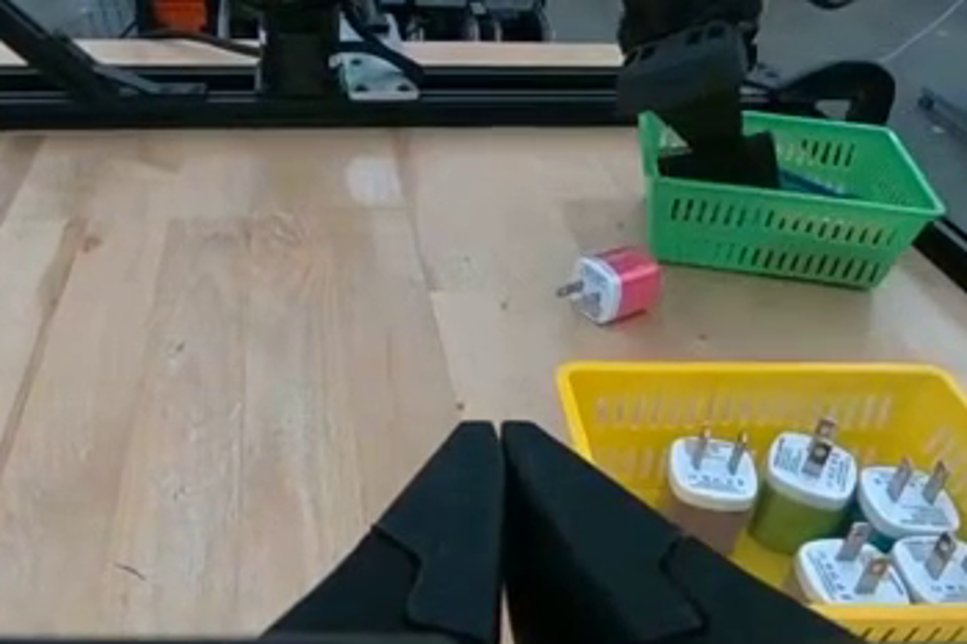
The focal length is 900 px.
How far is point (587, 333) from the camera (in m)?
0.447
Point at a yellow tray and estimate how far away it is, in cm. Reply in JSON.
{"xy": [904, 413], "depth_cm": 34.2}
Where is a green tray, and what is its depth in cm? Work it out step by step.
Location: (786, 233)
Opposite edges: (651, 180), (936, 215)
Span in pixels = √((936 − 651)² + (215 − 180)²) = 287 px
True span ≈ 15.0 cm
Depth = focal length × true span ÷ span in pixels = 900 × 15.0 ÷ 287 = 47.0 cm
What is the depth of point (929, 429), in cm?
33.6
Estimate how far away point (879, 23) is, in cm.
358.7
